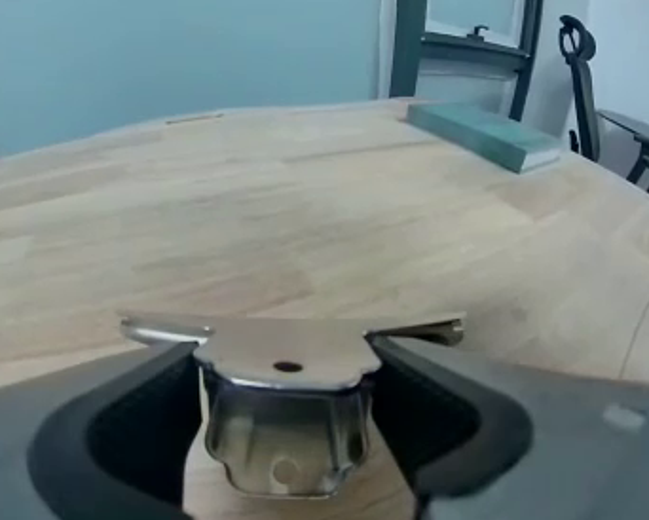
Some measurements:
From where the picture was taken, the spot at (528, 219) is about 27.6 cm away.
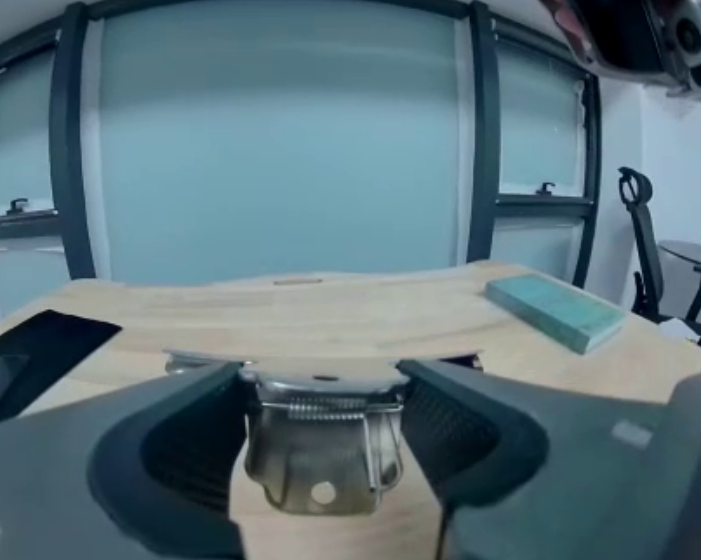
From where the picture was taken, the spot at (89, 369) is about 26.9 cm away.
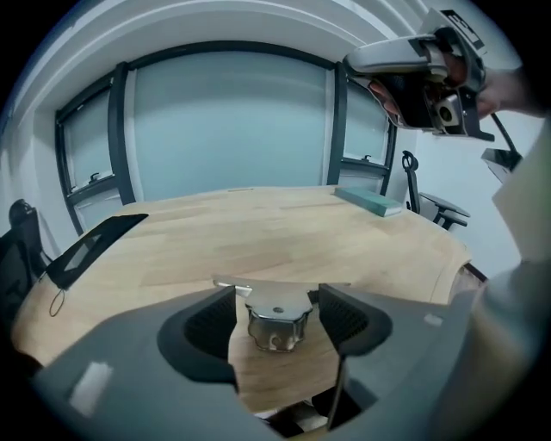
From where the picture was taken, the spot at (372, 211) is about 38.2 cm away.
